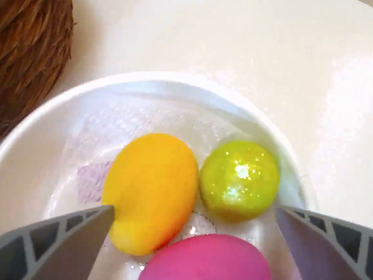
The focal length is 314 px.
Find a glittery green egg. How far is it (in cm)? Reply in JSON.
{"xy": [239, 180], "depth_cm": 12.9}
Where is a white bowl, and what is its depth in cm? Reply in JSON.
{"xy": [4, 166], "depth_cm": 12.9}
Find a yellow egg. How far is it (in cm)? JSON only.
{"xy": [151, 196], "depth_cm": 13.1}
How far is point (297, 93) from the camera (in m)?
0.220
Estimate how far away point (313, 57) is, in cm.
23.9
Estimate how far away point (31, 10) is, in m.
0.152
